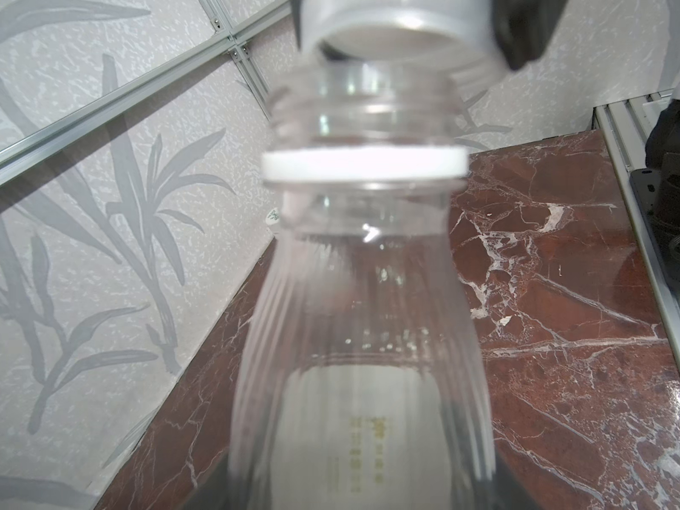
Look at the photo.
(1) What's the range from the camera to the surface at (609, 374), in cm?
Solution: about 27.3 cm
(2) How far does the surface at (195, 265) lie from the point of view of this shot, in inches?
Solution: about 25.7 in
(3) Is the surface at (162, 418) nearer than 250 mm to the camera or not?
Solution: nope
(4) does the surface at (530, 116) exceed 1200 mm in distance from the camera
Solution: nope
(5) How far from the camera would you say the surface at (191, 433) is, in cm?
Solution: about 47.5 cm
